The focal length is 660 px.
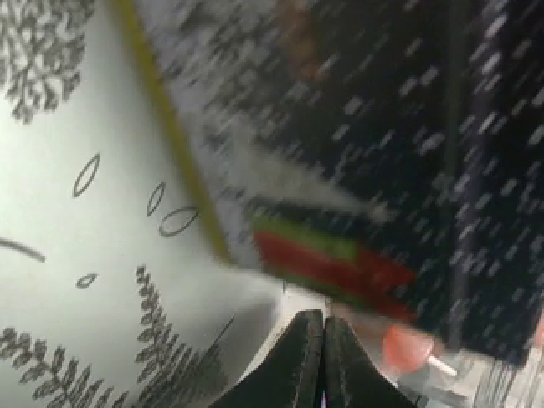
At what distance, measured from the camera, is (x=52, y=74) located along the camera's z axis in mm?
75

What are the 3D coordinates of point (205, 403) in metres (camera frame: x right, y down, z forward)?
(-0.013, 0.040, 0.131)

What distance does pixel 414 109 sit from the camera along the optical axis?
0.069 meters

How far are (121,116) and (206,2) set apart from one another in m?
0.023

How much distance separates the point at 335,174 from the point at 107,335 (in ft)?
0.135

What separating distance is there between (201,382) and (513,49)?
0.091 m

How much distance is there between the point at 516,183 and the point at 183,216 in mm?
53

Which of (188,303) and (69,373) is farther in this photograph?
(188,303)

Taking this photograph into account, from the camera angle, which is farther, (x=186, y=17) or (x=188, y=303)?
(x=188, y=303)

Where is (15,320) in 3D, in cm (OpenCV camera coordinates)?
(-3.0, 1.4, 7.9)

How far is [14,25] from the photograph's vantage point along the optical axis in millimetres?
69

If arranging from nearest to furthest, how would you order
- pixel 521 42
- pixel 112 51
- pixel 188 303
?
pixel 521 42
pixel 112 51
pixel 188 303

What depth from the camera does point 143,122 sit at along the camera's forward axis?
9.0cm

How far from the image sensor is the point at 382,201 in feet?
0.271

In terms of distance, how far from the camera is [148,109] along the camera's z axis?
9.1 cm

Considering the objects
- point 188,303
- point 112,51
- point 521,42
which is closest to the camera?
point 521,42

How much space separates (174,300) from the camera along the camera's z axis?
110 millimetres

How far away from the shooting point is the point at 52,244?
0.268 feet

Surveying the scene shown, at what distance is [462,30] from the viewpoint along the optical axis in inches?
2.38

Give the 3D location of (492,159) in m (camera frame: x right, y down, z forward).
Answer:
(0.024, -0.005, 0.071)

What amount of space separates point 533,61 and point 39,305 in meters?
0.063

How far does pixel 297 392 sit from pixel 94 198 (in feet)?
0.130
